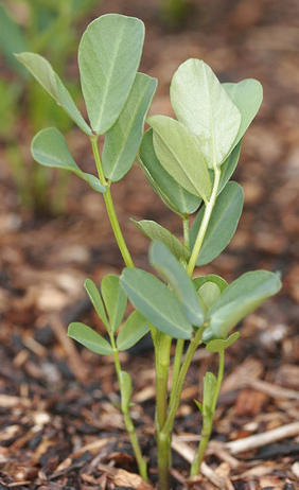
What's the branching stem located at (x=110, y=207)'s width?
0.3 cm
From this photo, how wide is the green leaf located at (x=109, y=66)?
2.0 cm
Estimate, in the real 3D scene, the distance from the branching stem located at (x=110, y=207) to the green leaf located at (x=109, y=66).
4.8 cm
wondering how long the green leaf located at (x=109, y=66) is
4.1 cm
